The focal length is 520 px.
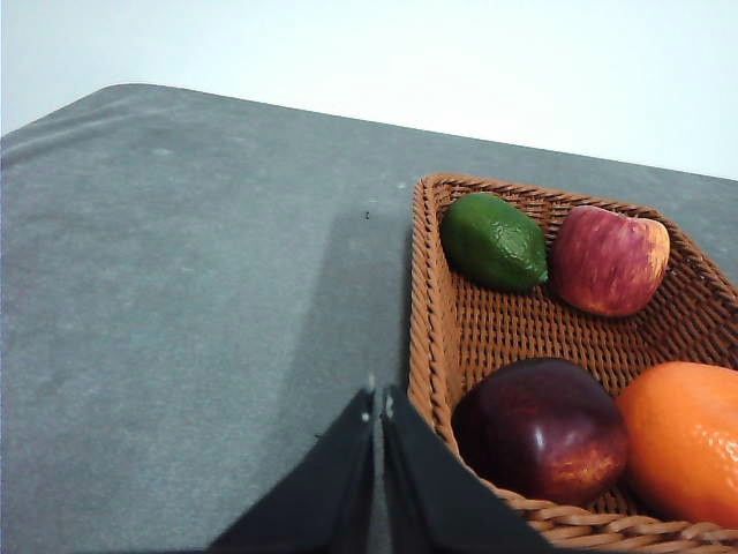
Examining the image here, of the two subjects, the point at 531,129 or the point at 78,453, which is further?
the point at 531,129

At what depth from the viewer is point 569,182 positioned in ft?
2.069

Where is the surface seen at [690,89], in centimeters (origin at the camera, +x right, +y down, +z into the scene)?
(39.2, -23.9, 67.4)

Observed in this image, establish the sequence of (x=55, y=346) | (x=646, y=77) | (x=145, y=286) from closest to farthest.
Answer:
1. (x=55, y=346)
2. (x=145, y=286)
3. (x=646, y=77)

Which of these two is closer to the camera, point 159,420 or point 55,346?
point 159,420

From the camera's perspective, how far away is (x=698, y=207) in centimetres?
62.4

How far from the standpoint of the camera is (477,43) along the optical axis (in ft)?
2.150

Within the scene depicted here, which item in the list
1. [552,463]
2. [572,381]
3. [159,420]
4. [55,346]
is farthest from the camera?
[55,346]

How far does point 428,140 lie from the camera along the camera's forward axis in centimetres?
69.0

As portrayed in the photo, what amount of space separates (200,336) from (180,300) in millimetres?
38

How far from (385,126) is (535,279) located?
1.414ft

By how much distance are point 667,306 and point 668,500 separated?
172 mm

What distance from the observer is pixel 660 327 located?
0.347 meters

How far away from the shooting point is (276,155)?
0.564 meters

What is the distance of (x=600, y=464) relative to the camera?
197mm

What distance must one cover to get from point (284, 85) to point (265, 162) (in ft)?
0.666

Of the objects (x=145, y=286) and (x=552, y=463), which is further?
(x=145, y=286)

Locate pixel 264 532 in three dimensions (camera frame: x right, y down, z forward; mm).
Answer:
(-16, 35, 71)

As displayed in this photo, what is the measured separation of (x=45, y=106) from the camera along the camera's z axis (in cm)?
72.5

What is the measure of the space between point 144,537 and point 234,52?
0.617 m

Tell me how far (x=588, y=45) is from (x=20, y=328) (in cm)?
65.8

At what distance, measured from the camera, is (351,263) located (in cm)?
40.0

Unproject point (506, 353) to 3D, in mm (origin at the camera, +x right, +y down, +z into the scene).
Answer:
(74, 47, 317)
